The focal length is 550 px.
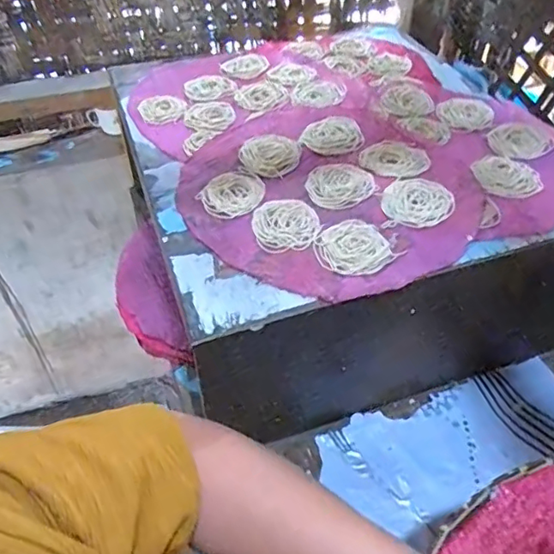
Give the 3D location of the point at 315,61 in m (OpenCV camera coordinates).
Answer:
(0.062, -0.352, 0.872)

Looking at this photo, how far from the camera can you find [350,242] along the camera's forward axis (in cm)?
58.0

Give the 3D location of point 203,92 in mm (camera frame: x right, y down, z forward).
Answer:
(-112, -282, 812)

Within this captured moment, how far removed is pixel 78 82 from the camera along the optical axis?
3.404ft

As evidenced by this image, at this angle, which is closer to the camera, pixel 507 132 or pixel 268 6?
pixel 507 132

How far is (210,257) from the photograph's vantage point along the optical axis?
575 mm

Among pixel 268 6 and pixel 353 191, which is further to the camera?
pixel 268 6

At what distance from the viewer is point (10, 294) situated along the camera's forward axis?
123.6cm

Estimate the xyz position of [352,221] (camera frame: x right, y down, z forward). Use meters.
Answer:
(0.084, -0.062, 0.605)

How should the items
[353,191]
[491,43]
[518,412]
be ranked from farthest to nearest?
[491,43] → [518,412] → [353,191]

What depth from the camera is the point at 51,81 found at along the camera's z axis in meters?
1.065

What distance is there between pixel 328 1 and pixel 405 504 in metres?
0.979

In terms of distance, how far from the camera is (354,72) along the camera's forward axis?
2.775 feet

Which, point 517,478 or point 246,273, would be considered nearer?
point 517,478

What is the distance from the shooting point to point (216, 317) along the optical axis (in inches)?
20.26

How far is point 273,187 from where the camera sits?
65.7 centimetres

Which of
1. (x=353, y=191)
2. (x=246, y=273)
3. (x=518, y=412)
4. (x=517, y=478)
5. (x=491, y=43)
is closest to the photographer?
(x=517, y=478)

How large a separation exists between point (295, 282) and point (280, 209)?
113 mm

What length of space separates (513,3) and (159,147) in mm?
705

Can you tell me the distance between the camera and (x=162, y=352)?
781 mm

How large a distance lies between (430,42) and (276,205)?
77.1cm

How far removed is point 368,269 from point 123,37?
0.796 m

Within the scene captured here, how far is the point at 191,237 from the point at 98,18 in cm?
71.0
